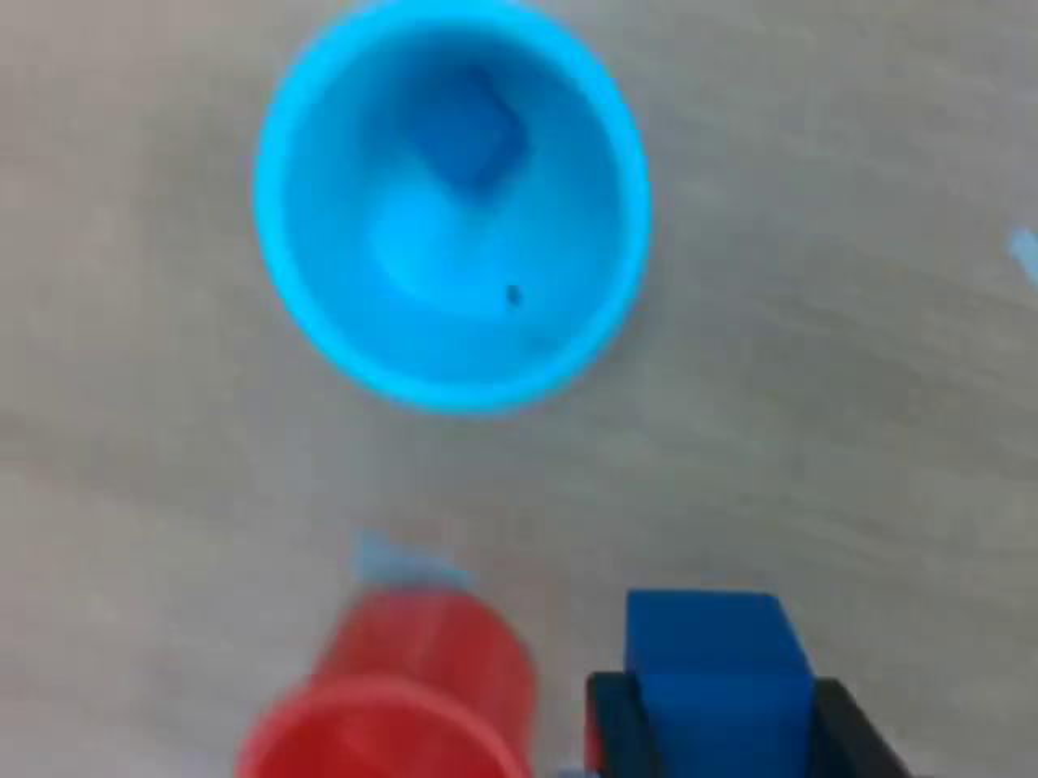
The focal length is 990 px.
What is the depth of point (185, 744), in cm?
39.3
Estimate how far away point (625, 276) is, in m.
0.248
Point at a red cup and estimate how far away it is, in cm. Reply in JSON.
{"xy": [419, 689], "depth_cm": 29.0}
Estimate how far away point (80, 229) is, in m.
0.336
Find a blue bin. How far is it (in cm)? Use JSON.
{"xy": [451, 193], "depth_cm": 31.6}
